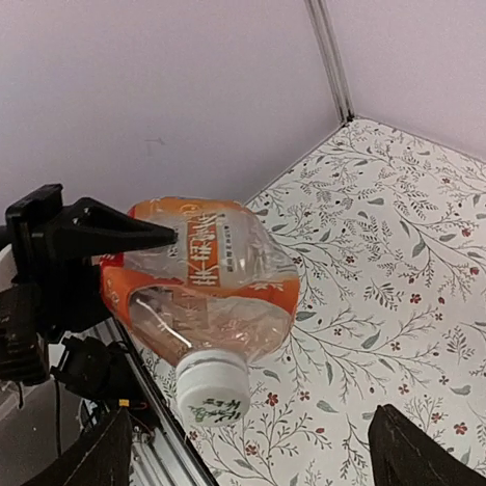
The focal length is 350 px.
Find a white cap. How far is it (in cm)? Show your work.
Position in the image: (213, 376)
Opposite edges: (177, 389), (249, 386)
Span in the image = √((249 - 177)² + (389 - 386)²) = 72 px
True span ≈ 2.8 cm
Depth = focal length × true span / span in the image = 350 × 2.8 / 72 = 13.6 cm
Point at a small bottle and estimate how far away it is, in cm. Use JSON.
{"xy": [208, 300], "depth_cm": 18.0}
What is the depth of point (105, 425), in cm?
7.9
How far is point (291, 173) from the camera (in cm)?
74.3
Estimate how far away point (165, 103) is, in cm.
58.9
